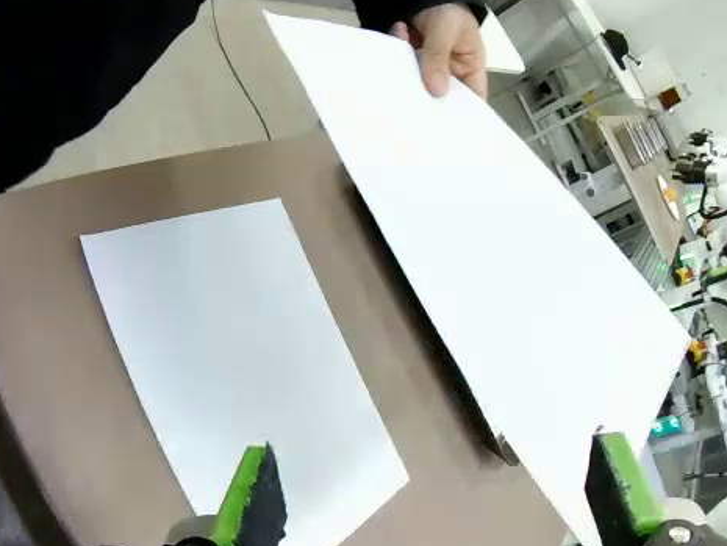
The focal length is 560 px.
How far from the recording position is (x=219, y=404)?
396 millimetres

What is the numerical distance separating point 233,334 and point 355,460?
0.489ft

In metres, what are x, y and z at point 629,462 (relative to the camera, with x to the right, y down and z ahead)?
(0.060, 0.043, 0.113)

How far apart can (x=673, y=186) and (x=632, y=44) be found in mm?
1974

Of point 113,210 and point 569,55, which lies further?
point 569,55

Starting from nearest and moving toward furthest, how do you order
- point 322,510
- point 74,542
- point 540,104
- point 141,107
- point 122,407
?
1. point 74,542
2. point 122,407
3. point 322,510
4. point 141,107
5. point 540,104

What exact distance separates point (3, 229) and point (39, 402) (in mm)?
118

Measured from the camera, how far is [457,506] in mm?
524

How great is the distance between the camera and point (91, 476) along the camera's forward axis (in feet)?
1.01

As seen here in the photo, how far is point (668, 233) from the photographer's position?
193.4 cm

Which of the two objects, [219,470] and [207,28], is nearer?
[219,470]

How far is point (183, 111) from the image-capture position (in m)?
1.63

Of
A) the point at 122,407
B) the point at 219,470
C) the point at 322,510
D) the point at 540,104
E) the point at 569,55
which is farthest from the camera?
the point at 540,104

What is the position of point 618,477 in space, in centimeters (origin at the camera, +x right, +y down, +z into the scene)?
(5.5, 4.5, 10.9)

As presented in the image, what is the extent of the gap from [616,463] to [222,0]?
224.5cm

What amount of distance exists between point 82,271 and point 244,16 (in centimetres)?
196.6

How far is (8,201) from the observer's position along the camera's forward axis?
0.34 m

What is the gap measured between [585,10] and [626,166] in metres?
1.39

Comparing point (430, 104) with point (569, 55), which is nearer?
point (430, 104)

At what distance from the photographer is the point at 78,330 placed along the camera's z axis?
0.34 meters

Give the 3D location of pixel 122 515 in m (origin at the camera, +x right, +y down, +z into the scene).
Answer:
(-0.154, 0.148, 0.309)

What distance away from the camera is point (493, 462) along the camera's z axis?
23.29 inches

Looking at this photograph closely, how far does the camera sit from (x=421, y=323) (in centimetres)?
60.1
